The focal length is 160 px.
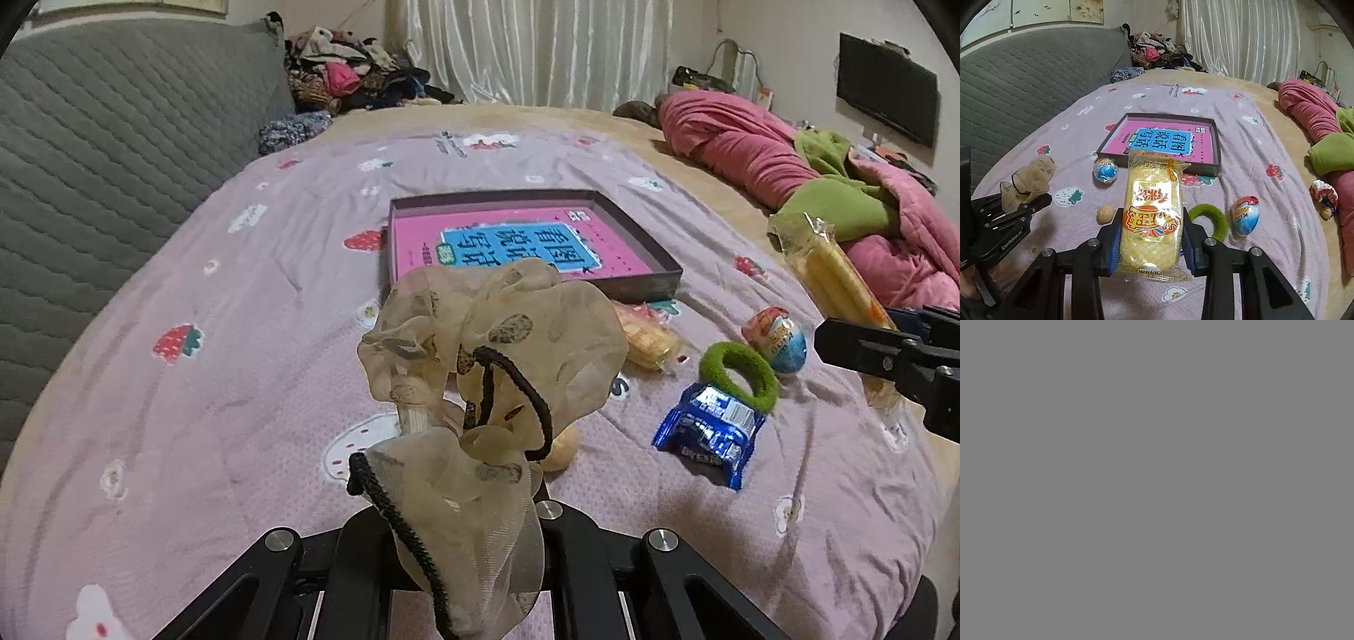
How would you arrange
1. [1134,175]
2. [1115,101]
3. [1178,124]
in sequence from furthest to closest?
[1115,101] > [1178,124] > [1134,175]

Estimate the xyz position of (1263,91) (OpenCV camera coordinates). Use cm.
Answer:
(90.0, -59.9, 102.4)

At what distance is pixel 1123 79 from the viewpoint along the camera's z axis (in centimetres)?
120.7

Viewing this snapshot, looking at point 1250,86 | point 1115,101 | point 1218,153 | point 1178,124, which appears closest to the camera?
point 1218,153

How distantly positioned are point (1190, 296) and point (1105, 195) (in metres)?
0.25

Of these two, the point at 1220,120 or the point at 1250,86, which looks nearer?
the point at 1220,120

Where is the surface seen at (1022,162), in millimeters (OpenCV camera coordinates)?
(-450, -2, 385)

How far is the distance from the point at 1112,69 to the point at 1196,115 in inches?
42.83

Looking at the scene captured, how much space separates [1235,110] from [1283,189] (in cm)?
44.0

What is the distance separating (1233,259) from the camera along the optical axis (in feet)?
0.20

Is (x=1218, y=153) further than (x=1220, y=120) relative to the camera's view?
No

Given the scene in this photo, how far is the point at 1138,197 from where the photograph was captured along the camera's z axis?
102 mm

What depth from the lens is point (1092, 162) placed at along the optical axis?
1.298 feet

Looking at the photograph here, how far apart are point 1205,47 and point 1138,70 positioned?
4.572ft

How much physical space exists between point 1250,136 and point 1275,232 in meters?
0.34

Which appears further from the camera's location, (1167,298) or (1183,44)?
(1183,44)

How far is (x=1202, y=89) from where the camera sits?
827 millimetres

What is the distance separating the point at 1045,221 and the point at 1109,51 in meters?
1.46

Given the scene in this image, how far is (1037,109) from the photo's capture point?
0.61m

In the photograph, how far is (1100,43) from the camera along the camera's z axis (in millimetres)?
1027

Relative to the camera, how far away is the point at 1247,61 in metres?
1.91

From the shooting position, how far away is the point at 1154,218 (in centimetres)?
9.4

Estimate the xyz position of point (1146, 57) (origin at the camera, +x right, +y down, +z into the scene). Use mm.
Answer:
(-109, -1191, 1547)
